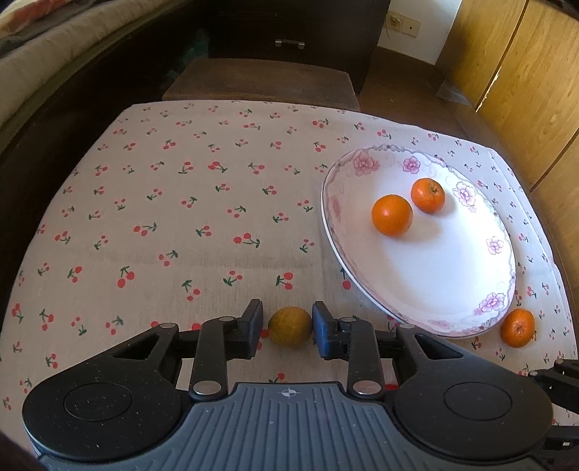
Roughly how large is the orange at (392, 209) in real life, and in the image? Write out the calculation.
Real size ~ 3.2 cm
Edge pixels: (392, 194), (392, 236)
Size in the image = 236 - 194 = 42 px
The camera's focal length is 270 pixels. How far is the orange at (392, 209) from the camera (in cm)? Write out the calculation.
Distance = focal length * real size / size in the image = 270 * 3.2 / 42 = 20.6 cm
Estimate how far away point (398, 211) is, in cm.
19.2
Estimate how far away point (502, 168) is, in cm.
31.7
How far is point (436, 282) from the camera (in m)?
0.196
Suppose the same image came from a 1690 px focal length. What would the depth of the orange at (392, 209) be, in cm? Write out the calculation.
Distance = focal length * real size / size in the image = 1690 * 3.2 / 42 = 128.8 cm
